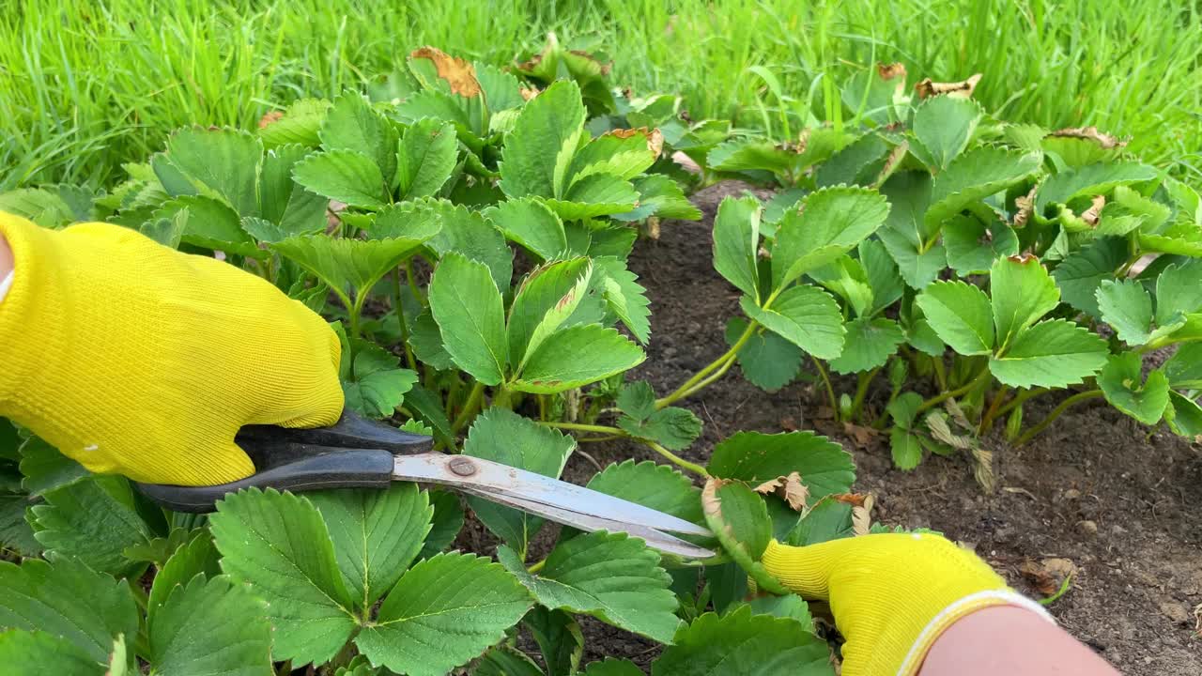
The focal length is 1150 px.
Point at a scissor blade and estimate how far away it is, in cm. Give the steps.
Location: (536, 491)
Endpoints: (397, 457), (712, 534)
Span in the image = sqrt((712 - 397)**2 + (534 - 457)**2) = 324 px
Real span ~ 11.2 cm
Depth = focal length * real span / span in the image = 1150 * 11.2 / 324 = 39.8 cm
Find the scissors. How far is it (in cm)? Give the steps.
Location: (421, 462)
Endpoints: (137, 486), (709, 534)
Span in the image = sqrt((709 - 137)**2 + (534 - 486)**2) = 574 px
Real span ~ 19.8 cm
Depth = focal length * real span / span in the image = 1150 * 19.8 / 574 = 39.7 cm
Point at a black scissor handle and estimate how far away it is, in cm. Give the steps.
Location: (305, 461)
Endpoints: (142, 492), (428, 437)
Span in the image = sqrt((428 - 142)**2 + (492 - 437)**2) = 291 px
Real span ~ 9.9 cm
Depth = focal length * real span / span in the image = 1150 * 9.9 / 291 = 39.1 cm
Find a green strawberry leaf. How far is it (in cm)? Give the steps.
Location: (605, 581)
Endpoints: (497, 552), (674, 603)
Span in the image = sqrt((674 - 497)**2 + (603 - 552)**2) = 184 px
Real span ~ 6.1 cm
Depth = focal length * real span / span in the image = 1150 * 6.1 / 184 = 38.1 cm
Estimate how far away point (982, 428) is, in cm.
57.1
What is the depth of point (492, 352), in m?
0.42
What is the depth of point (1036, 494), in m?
0.55
